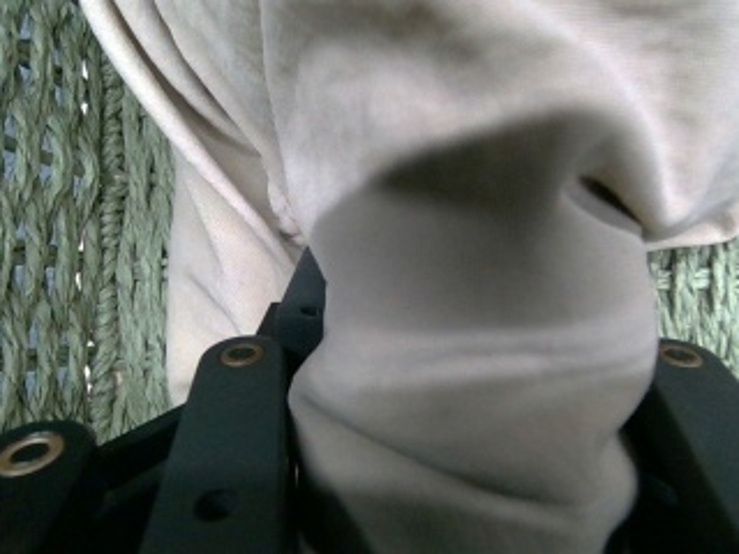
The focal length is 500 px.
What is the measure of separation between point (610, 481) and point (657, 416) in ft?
0.04

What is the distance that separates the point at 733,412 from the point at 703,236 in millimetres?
75

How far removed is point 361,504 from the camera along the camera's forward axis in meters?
0.06

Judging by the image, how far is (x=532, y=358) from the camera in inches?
2.37

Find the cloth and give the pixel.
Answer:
[467, 231]

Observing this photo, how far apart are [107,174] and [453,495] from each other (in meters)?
0.13

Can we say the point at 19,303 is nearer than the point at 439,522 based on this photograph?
No

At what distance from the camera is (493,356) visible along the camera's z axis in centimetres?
6.1

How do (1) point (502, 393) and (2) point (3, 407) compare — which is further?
(2) point (3, 407)

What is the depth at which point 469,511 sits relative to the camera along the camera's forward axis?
0.196ft

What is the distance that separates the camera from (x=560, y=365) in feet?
0.20

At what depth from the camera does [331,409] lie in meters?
0.07

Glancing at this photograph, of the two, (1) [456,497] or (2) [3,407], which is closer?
(1) [456,497]

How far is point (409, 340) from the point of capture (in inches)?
2.50

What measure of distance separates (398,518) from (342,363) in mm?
20

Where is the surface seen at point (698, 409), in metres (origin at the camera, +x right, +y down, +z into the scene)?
(0.044, 0.018, 0.064)

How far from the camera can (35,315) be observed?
0.12m

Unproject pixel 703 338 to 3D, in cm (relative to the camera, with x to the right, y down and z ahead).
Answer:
(8.8, 1.6, 12.5)
